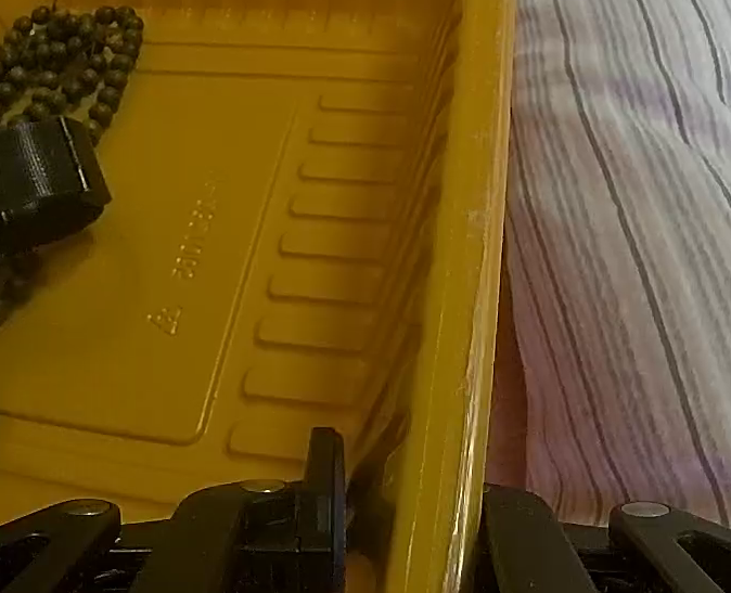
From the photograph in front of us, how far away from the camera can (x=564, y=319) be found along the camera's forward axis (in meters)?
0.213

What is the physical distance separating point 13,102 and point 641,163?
19.5 centimetres

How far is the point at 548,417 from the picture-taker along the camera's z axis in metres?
0.212

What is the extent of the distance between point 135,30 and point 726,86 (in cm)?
19.9

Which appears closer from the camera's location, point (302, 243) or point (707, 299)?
point (707, 299)

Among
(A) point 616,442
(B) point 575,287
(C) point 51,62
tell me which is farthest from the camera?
(C) point 51,62

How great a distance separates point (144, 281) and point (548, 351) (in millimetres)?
110

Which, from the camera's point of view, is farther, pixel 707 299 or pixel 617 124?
pixel 617 124

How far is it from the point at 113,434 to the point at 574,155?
150 mm

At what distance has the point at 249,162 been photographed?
0.235 metres

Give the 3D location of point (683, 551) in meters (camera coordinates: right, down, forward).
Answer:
(0.032, 0.026, 0.075)

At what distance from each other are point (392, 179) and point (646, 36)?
10.1 cm

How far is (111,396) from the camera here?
0.628ft

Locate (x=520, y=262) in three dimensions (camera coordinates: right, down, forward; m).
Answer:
(0.045, -0.010, 0.233)

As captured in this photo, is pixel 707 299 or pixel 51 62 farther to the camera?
pixel 51 62

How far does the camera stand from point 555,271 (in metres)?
0.221

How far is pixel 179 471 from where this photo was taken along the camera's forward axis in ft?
0.589

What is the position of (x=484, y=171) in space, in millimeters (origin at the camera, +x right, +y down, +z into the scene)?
(21, -22, 142)

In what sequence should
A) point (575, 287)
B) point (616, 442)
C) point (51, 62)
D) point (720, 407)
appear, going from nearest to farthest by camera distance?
point (720, 407) < point (616, 442) < point (575, 287) < point (51, 62)

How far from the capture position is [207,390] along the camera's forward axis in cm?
19.1

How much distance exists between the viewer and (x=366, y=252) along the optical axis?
0.700 feet

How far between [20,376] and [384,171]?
0.115m

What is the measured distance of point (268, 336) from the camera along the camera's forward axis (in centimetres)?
19.9
